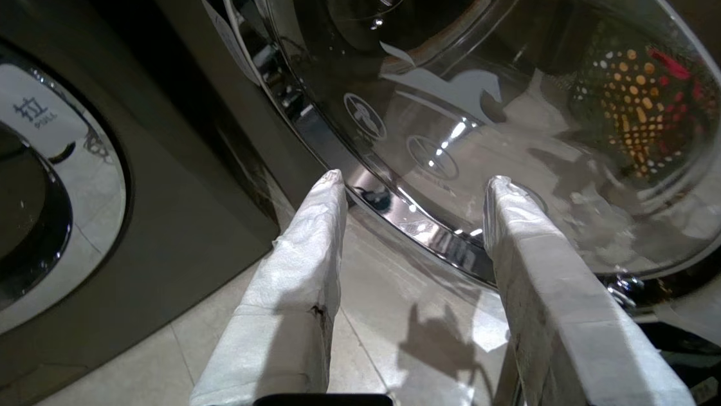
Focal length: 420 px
<question>Checking: how far is the spot at pixel (219, 195) from the spot at pixel (114, 172), in m? Answer in a sentence.</question>
<answer>The straight-line distance between the spot at pixel (219, 195) and the spot at pixel (114, 172) is 0.201 m.</answer>
<question>Can you see whether the spot at pixel (34, 255) or the spot at pixel (372, 323) is farther from the camera? Answer in a sentence.</question>
<answer>Of the spot at pixel (34, 255) and the spot at pixel (372, 323), the one farther from the camera is the spot at pixel (372, 323).</answer>
<question>How far is the spot at pixel (420, 315) from where the picture was taken, in m? Answer in a sentence.</question>
<answer>The estimated depth of the spot at pixel (420, 315) from the camera is 0.857 m.</answer>
<question>Of the spot at pixel (219, 195) and the spot at pixel (114, 172), which has the smaller depth? Answer in a sentence.</question>
<answer>In the depth comparison of the spot at pixel (219, 195) and the spot at pixel (114, 172), the closer one is the spot at pixel (114, 172).</answer>
